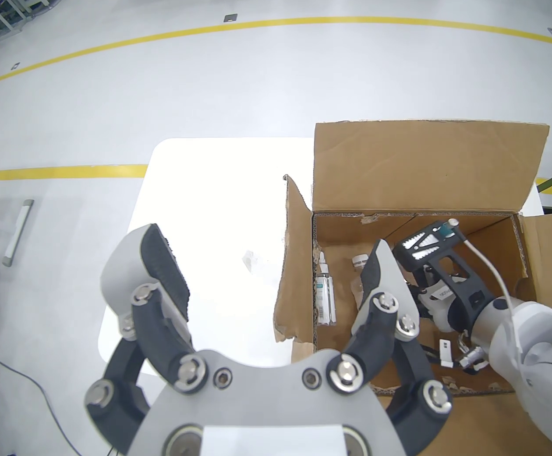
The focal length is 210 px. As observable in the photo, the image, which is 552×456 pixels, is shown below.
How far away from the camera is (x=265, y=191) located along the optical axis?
1.701 feet

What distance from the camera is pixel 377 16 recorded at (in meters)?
1.602

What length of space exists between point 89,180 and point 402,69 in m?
2.278

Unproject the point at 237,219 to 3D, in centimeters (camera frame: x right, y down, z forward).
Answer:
(-9.3, -2.0, 50.2)

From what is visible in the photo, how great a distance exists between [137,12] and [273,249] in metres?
3.131

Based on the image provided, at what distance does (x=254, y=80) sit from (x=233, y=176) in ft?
4.334

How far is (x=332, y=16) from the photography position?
64.53 inches

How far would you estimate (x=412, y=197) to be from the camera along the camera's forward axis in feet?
0.972

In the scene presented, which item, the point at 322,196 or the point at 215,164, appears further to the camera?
the point at 215,164

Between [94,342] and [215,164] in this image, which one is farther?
[94,342]

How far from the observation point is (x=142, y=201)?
1.777 ft

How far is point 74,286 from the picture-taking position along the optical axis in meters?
1.111

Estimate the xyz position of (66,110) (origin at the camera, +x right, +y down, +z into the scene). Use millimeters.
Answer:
(-1762, -989, 1589)

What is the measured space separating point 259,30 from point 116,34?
1.498 m

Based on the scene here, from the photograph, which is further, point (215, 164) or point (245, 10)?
point (245, 10)

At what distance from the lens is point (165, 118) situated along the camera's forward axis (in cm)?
144.5

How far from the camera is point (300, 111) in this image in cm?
135.3

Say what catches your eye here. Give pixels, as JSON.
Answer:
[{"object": "tiny clear scrap", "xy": [249, 261]}]
